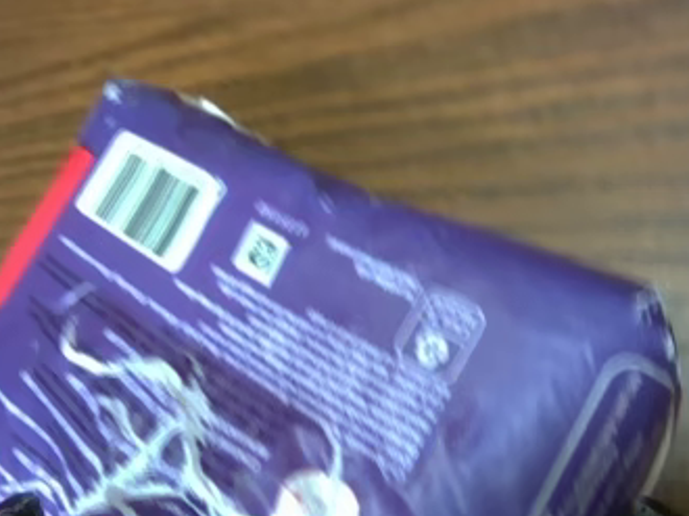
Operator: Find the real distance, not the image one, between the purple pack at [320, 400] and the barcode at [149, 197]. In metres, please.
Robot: They're about 0.055 m apart.
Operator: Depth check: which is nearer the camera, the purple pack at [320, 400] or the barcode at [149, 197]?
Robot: The purple pack, by the look of it.
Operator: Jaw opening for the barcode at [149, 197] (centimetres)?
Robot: I'd put it at 1.9 cm.
